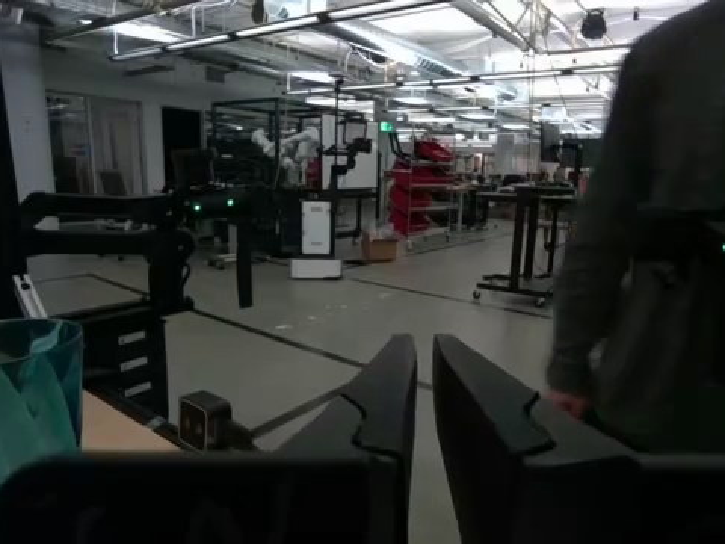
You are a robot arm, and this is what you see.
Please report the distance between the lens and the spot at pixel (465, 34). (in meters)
Maybe 5.115 meters.
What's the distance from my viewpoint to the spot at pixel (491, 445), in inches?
Approximately 2.7 inches.
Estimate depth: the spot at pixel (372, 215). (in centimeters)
The spot at pixel (372, 215) sits about 462.5 centimeters away.
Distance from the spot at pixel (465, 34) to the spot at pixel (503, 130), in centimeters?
It's about 111.7 centimeters.
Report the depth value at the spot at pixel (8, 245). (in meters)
Roughly 0.678 meters.
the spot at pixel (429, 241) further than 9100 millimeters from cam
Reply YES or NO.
NO
